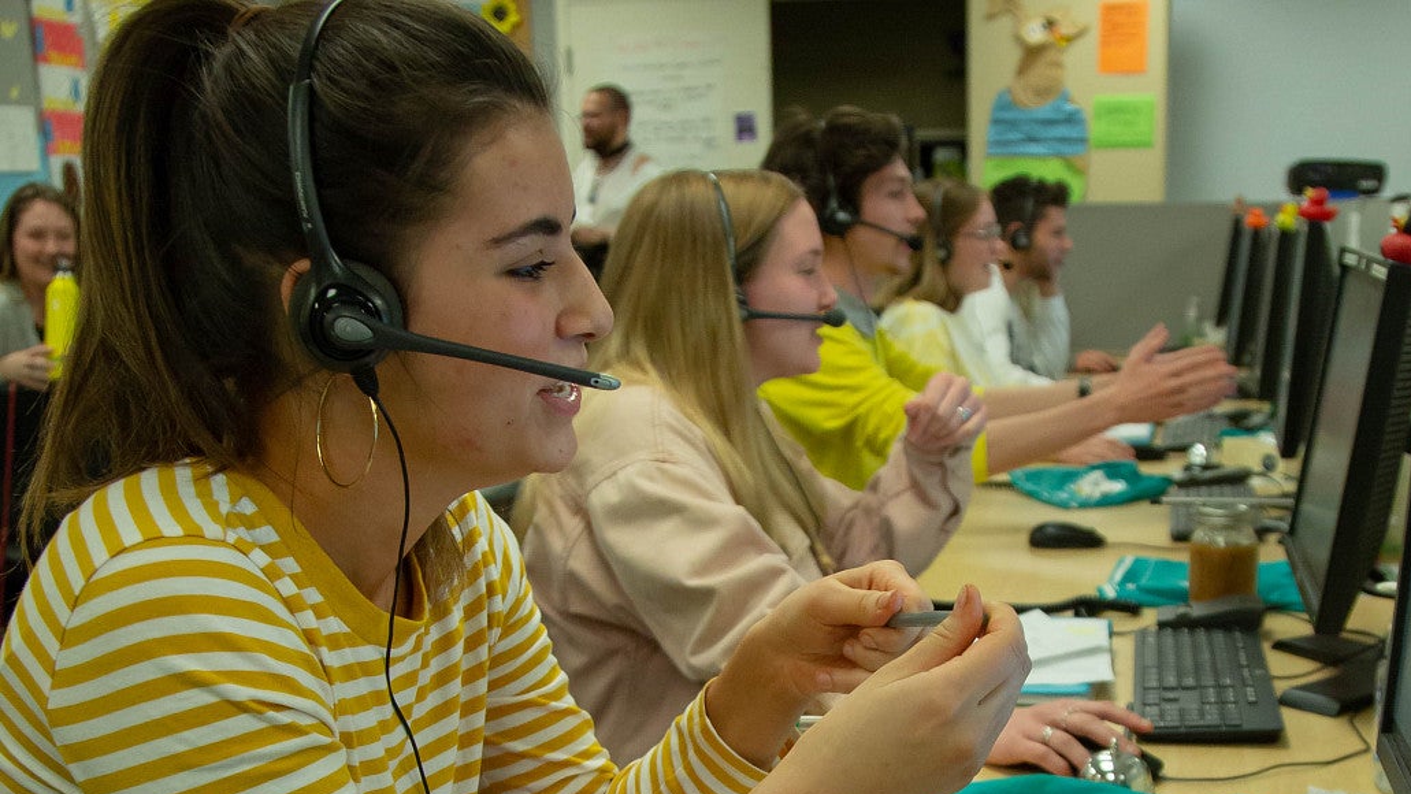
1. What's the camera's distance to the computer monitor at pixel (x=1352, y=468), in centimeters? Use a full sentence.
The z-distance from the camera to the computer monitor at pixel (x=1352, y=468) is 198.0cm.
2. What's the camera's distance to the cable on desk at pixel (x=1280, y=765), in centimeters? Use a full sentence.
The z-distance from the camera to the cable on desk at pixel (x=1280, y=765) is 188.7cm.
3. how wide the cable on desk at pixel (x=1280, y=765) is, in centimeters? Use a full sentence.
In reality, the cable on desk at pixel (x=1280, y=765) is 0.4cm wide.
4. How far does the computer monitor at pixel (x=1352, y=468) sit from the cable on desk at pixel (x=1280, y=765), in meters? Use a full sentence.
The estimated distance from the computer monitor at pixel (x=1352, y=468) to the cable on desk at pixel (x=1280, y=765) is 0.278m.
